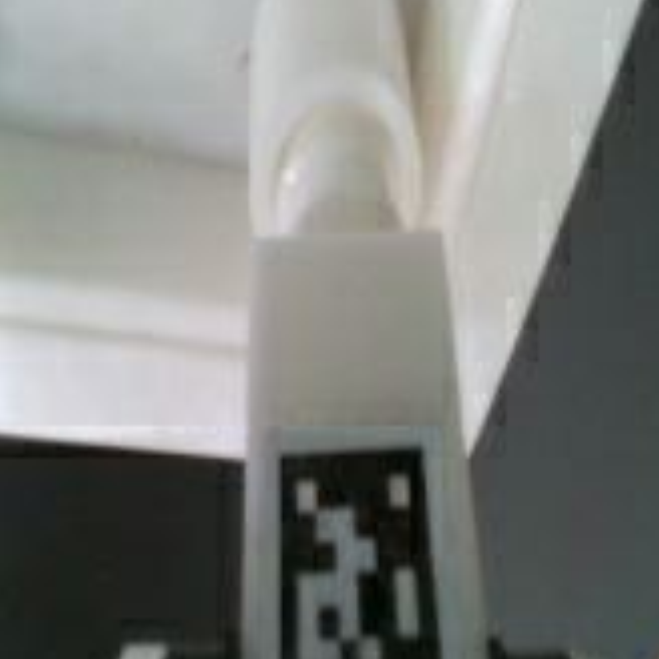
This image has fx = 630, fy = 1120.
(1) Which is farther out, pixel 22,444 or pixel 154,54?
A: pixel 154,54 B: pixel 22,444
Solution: B
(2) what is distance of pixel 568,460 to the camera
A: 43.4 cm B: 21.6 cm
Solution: B
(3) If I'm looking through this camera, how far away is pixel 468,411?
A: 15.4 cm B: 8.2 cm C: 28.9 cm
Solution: A
